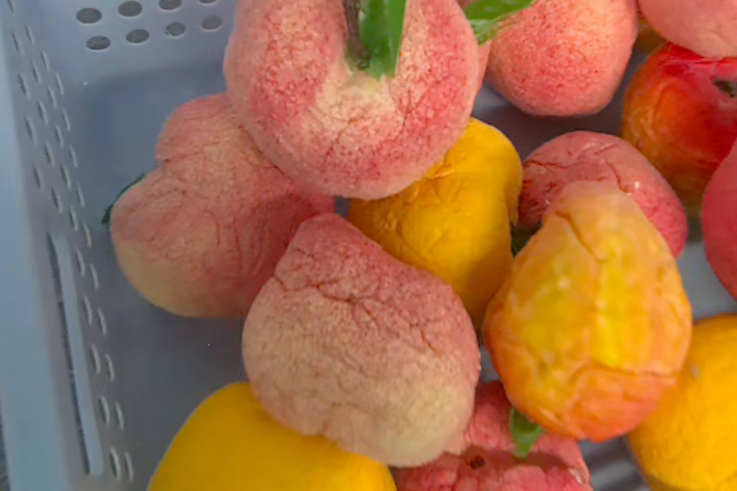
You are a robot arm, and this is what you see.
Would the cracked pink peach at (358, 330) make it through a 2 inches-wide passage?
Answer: no
